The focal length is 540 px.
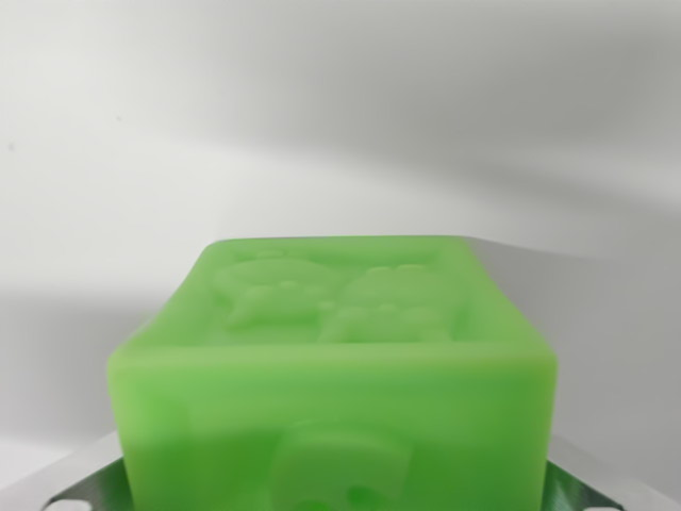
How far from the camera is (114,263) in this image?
0.11 m

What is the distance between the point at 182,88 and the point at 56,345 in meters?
0.06

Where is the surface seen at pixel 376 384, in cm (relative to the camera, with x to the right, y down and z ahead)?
(0.4, 1.7, 7.2)

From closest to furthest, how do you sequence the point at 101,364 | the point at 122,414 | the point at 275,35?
the point at 122,414
the point at 275,35
the point at 101,364

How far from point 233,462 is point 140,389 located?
17 millimetres

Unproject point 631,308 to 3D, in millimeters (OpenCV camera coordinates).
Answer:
(61, 11, 116)

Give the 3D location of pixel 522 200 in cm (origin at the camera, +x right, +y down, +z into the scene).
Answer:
(3.5, -1.2, 11.0)

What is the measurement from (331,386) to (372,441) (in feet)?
0.03

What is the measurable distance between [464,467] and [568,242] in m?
0.06

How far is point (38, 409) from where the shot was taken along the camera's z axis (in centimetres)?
12.5

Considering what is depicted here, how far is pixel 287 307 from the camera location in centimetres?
8.6

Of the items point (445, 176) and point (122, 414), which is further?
point (445, 176)

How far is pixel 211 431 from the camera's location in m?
0.07

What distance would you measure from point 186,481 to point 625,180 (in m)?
0.10

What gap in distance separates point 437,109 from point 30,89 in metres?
0.08

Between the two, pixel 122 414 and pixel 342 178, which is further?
pixel 342 178

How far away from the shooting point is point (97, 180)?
109 mm

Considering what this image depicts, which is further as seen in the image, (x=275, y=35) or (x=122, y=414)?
(x=275, y=35)

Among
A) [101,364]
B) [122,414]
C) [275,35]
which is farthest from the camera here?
[101,364]

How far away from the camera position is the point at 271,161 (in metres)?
0.11

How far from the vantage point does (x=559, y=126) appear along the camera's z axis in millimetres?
106

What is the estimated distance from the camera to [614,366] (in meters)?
0.12

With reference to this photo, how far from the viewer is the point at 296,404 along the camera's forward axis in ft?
0.24
